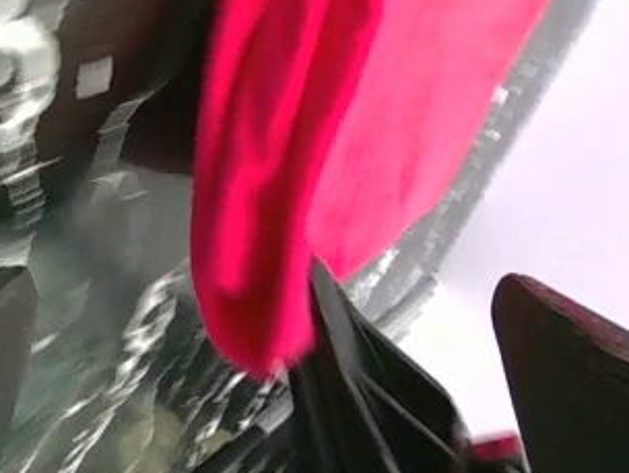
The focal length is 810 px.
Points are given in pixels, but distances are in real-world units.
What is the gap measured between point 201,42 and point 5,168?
0.067 meters

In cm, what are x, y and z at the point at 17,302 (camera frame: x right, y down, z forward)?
(-5.1, 1.1, 13.6)

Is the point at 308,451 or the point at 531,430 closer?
the point at 531,430

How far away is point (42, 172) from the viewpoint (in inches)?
7.58

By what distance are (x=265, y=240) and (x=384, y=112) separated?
10.6 cm

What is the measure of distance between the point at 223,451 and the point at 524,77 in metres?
0.382

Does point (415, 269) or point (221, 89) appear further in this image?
point (415, 269)

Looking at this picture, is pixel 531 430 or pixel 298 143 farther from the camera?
pixel 298 143

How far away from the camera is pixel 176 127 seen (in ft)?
0.768

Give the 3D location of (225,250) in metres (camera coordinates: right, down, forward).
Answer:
(-0.024, 0.004, 0.212)

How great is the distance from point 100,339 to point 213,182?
0.322ft

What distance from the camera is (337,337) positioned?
24.0cm

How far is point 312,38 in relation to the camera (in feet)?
0.642

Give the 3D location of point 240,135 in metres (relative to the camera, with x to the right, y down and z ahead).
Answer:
(-0.019, -0.026, 0.202)

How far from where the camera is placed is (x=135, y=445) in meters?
0.378

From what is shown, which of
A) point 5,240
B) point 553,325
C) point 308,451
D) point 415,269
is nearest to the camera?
point 553,325

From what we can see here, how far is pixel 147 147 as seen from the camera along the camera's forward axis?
8.96 inches

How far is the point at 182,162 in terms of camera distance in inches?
9.89

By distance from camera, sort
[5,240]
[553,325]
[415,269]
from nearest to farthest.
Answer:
[553,325]
[5,240]
[415,269]

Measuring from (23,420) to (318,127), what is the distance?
0.144 metres

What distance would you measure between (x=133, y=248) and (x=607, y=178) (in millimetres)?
645

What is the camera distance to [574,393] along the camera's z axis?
11.3 centimetres

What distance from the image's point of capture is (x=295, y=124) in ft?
0.671
